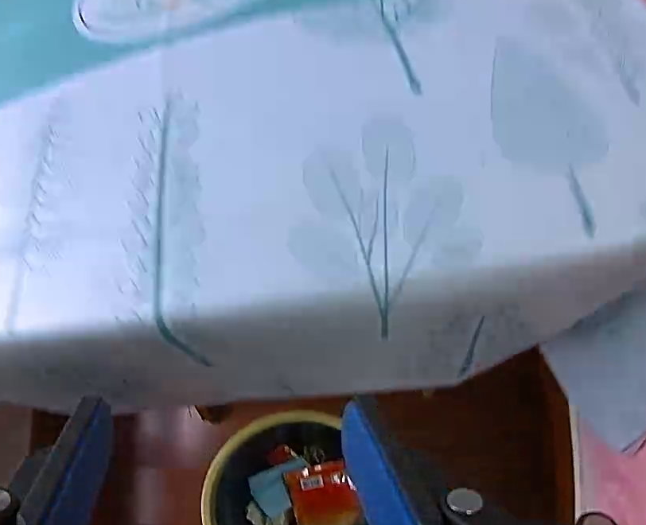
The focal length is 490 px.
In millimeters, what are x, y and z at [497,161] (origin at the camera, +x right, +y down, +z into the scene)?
(78, -44, 202)

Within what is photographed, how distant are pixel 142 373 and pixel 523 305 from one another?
19.6 centimetres

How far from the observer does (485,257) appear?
185 millimetres

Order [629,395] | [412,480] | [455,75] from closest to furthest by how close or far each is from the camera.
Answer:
1. [412,480]
2. [455,75]
3. [629,395]

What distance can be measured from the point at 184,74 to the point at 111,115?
4.9 centimetres

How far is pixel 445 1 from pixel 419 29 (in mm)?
33

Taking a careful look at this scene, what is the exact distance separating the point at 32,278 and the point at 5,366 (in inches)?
2.31

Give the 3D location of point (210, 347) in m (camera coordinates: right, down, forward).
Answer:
(-0.050, 0.038, 0.211)

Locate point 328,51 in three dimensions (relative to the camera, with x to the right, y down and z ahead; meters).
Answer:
(0.007, -0.113, 0.246)

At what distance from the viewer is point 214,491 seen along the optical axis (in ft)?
1.802

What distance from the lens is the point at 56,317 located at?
203 mm

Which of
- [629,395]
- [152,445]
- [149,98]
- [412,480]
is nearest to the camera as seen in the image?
[412,480]

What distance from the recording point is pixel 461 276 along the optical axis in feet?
0.607

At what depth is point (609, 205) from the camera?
185 mm

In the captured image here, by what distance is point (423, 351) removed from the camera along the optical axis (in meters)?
0.245

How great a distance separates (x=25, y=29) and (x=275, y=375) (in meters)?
0.359

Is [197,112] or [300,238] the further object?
[197,112]

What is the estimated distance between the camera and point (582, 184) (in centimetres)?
19.1

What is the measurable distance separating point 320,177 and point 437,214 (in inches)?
2.12

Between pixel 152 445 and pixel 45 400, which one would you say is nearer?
pixel 45 400

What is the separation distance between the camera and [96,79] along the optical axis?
0.895ft

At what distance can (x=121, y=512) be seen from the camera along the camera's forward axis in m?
0.779

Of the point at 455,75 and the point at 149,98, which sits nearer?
the point at 455,75
